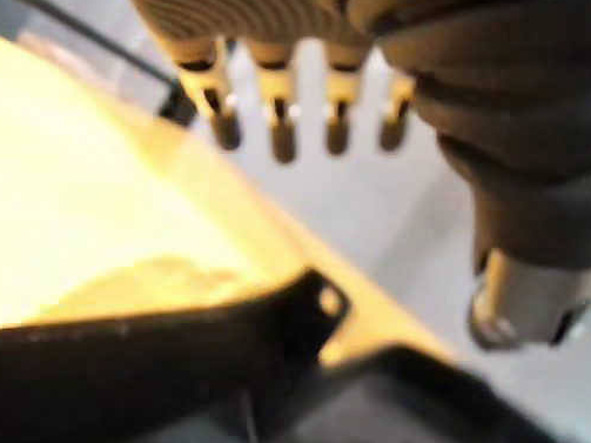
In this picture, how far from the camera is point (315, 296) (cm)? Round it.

13

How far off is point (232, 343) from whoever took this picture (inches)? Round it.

4

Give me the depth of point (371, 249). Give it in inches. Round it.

25

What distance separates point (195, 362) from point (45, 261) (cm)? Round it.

11

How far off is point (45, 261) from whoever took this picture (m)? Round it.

0.15

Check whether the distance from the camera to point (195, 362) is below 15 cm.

Yes

